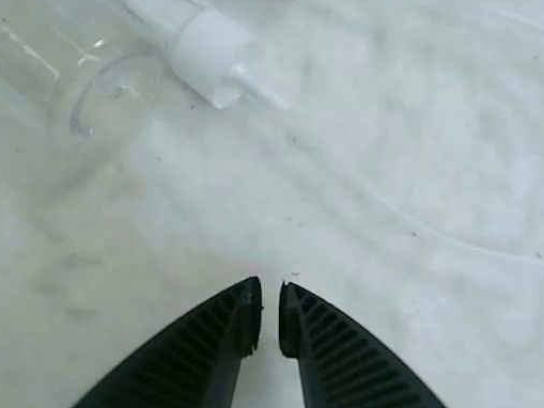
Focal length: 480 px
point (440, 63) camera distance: 150 mm
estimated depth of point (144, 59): 155 mm
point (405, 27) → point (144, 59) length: 83 mm
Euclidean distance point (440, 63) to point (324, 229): 64 mm
